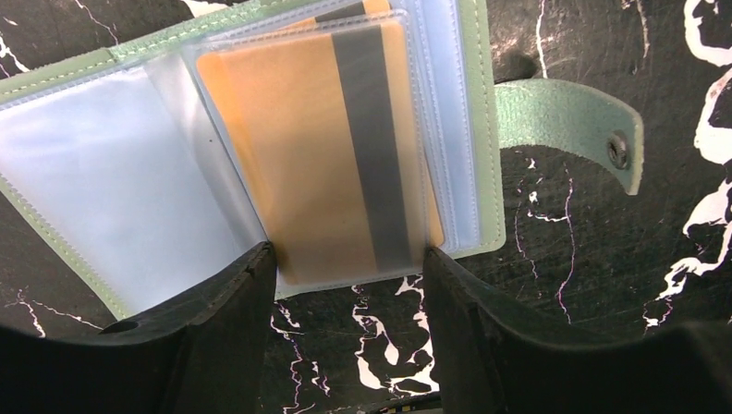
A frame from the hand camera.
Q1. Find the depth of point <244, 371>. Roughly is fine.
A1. Approx. 0.11 metres

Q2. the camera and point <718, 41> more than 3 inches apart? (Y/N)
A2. Y

